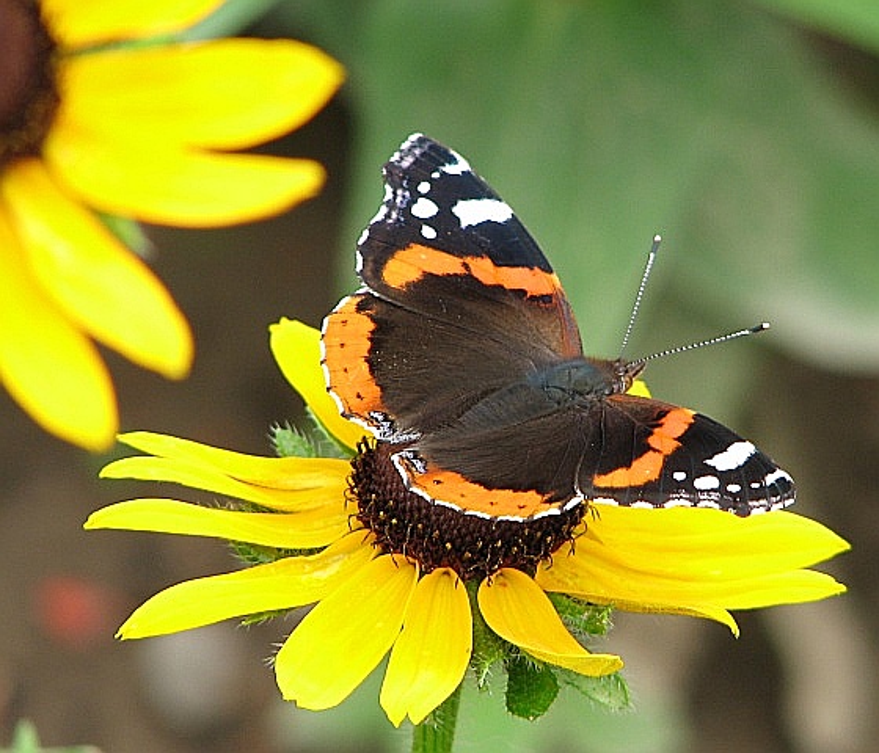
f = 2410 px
[request] Is the flower disc florets seen at (449,523) more remote from the camera than the spot at pixel (27,317)?
[reply] no
[request] How far into the scene is the yellow flower seen at (413,584), counting from the camera?
[reply] 219 millimeters
[request] What's the depth to the yellow petal seen at (694,562)?
[reply] 221 millimeters
